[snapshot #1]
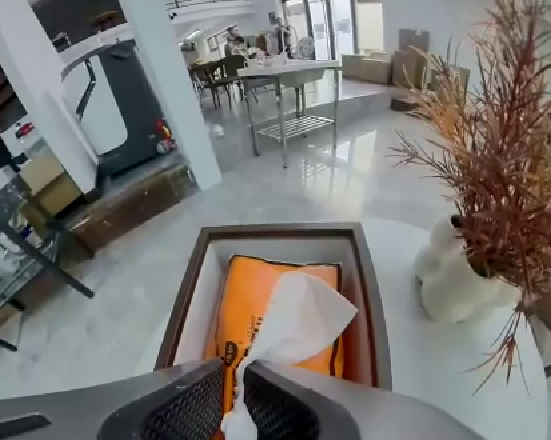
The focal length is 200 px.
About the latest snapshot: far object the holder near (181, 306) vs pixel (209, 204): pixel (209, 204)
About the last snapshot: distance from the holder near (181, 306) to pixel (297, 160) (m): 1.88
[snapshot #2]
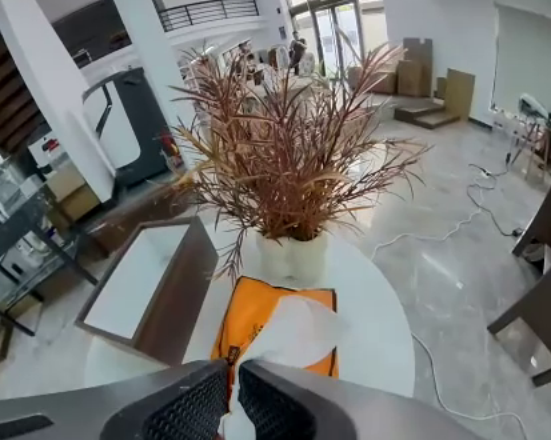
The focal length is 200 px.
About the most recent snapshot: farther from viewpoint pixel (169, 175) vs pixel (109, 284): pixel (169, 175)
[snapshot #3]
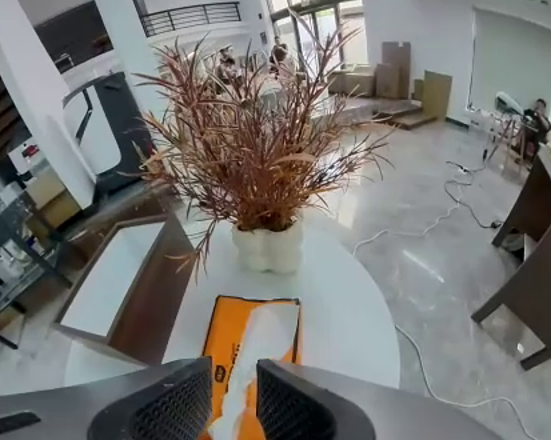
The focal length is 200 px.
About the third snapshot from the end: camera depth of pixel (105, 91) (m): 1.13
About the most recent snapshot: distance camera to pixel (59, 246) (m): 1.00
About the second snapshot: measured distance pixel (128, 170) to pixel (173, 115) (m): 0.79
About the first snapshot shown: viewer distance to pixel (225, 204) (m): 1.48
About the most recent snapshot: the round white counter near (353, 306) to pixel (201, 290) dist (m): 0.22
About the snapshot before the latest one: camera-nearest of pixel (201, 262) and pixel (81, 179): pixel (201, 262)
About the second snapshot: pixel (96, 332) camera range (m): 0.15
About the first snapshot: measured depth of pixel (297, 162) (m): 1.86
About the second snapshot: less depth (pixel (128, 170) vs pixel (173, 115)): pixel (173, 115)
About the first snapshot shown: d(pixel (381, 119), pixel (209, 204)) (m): 2.69
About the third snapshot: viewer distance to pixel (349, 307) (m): 0.24
